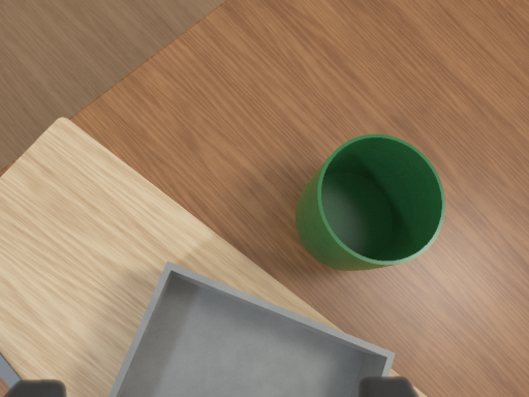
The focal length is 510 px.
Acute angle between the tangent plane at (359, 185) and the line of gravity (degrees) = 90
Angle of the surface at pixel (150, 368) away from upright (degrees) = 90
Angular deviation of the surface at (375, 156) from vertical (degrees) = 1
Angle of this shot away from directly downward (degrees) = 16
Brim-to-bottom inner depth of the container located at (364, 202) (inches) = 3.7
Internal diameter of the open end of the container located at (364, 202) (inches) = 4.0
